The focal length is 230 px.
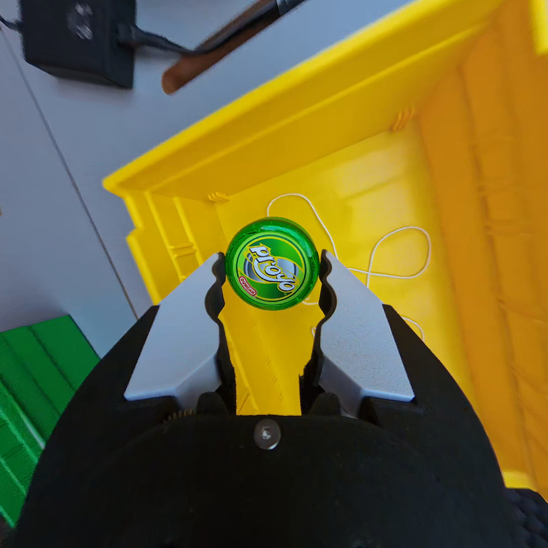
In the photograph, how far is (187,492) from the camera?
42mm

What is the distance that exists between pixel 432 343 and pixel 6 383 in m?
0.442

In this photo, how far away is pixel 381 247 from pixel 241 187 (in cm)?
13.5

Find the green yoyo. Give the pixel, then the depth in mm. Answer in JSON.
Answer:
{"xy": [272, 264], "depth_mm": 131}

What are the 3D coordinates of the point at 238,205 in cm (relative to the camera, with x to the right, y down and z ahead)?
(-3.4, -6.7, 22.4)

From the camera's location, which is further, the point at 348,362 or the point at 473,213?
the point at 473,213

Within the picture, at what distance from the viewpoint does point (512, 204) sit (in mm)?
114

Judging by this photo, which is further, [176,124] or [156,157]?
[176,124]

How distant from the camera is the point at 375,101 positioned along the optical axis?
13.4cm

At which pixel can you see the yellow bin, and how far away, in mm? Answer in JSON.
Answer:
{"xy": [326, 118], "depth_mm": 139}

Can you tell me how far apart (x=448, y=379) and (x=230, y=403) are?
0.544ft

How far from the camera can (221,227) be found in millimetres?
233

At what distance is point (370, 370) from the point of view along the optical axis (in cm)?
6.7

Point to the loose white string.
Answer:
[397,255]

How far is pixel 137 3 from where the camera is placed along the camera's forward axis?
0.669ft

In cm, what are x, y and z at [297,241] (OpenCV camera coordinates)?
(1.3, -1.8, 12.6)

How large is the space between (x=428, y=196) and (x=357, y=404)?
0.594 ft

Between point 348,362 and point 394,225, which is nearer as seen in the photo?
point 348,362

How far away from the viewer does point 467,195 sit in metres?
0.142

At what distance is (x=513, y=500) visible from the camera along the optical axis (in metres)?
0.203
